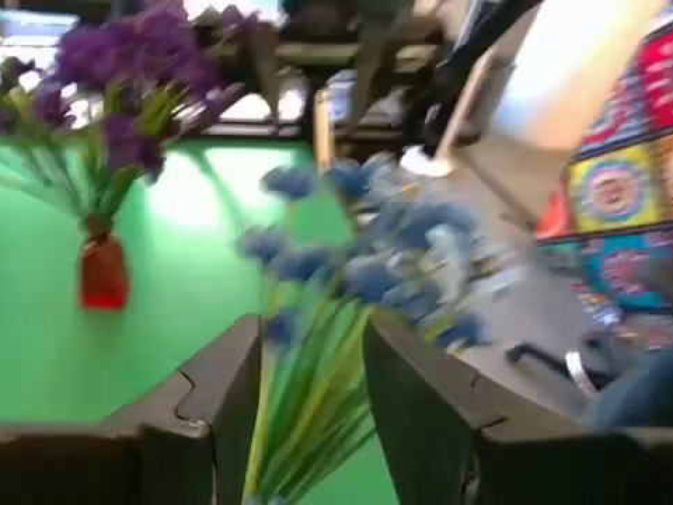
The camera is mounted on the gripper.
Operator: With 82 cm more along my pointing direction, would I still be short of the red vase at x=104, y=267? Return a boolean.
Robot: false
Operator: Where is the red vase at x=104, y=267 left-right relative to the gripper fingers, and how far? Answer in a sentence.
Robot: The lateral move that lines the hand up with the red vase at x=104, y=267 is 19.3 cm to the left.
